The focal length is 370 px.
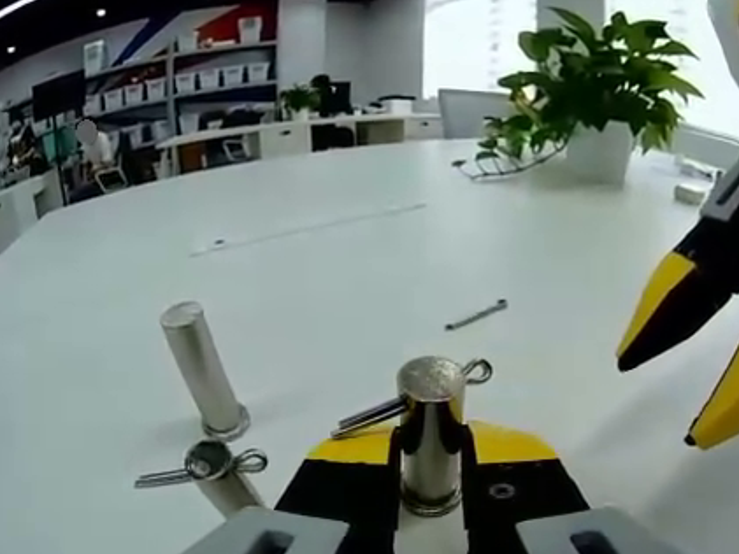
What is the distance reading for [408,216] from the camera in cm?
43.2

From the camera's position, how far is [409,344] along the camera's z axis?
0.713 feet

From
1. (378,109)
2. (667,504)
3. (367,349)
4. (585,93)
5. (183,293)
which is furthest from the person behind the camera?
(378,109)

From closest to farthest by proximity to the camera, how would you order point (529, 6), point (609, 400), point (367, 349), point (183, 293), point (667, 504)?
point (667, 504)
point (609, 400)
point (367, 349)
point (183, 293)
point (529, 6)

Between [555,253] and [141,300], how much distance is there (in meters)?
0.380

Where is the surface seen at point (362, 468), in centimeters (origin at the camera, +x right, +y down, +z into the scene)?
(-0.3, 4.7, 8.2)

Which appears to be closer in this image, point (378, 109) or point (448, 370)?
point (448, 370)

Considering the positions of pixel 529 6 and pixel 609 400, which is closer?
pixel 609 400

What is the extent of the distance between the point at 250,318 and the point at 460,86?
4.146 m

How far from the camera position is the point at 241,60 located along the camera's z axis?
176.04 inches

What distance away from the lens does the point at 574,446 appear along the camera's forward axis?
0.447 ft

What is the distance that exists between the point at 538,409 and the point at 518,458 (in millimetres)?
94

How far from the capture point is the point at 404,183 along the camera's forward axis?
59.2 centimetres

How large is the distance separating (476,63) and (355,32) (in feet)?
9.590

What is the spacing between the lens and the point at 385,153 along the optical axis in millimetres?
903

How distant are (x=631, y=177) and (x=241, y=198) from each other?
80.7 centimetres

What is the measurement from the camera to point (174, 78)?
13.442 feet

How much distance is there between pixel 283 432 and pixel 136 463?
0.080 metres

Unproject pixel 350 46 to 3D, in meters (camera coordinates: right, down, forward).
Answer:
(-0.431, -3.716, 5.203)

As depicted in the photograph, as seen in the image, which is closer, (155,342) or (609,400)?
(609,400)

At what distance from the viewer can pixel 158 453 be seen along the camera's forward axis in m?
0.145

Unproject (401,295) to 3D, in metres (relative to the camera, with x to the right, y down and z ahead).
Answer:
(0.023, 0.013, 0.270)

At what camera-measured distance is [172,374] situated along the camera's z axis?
19.8cm
